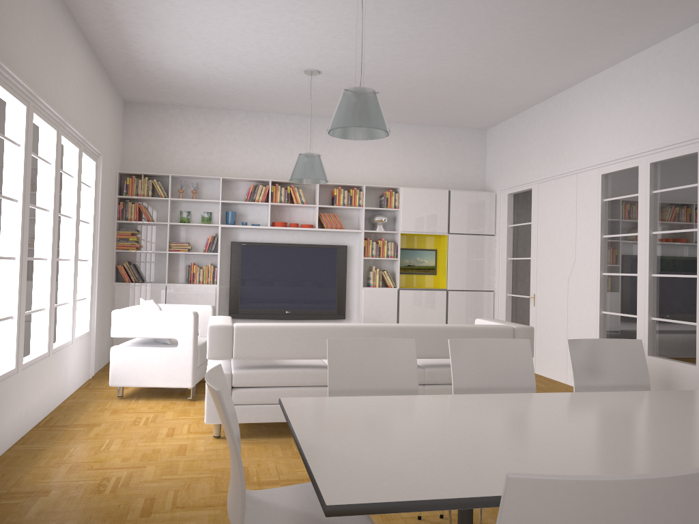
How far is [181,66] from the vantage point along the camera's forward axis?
6.79 meters

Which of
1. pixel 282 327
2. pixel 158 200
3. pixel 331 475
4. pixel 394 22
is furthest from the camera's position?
pixel 158 200

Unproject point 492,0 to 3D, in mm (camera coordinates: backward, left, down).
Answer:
(-4923, -1163, -2026)

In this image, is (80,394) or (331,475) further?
(80,394)

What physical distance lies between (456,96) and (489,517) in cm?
564

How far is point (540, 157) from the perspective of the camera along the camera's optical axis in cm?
782

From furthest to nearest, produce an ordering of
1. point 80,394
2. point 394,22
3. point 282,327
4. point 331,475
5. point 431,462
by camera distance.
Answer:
point 80,394
point 394,22
point 282,327
point 431,462
point 331,475

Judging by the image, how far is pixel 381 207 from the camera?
8826 mm

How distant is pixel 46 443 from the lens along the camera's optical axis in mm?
4259

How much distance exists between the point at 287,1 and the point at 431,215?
4.44 m

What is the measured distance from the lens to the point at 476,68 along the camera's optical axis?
6.60 metres

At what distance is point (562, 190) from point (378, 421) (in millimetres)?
5740

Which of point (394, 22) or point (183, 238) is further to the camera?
point (183, 238)

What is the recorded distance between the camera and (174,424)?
4.87 m

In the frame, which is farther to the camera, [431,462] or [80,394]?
[80,394]

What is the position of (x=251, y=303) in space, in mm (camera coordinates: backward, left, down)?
(-8481, 1373, 756)

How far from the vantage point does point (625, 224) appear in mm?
6193

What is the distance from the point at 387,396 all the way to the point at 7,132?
3.15 metres

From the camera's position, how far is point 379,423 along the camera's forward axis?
7.36 ft

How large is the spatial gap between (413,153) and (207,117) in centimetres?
308

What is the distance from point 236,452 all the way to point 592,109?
619cm

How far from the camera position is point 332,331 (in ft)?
15.2

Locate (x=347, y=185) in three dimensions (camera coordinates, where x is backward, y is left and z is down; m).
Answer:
(-8.65, 0.03, -0.92)
